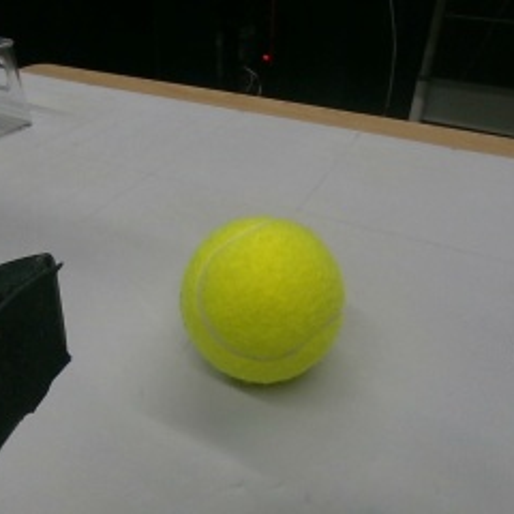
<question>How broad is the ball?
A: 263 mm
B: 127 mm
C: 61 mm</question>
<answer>C</answer>
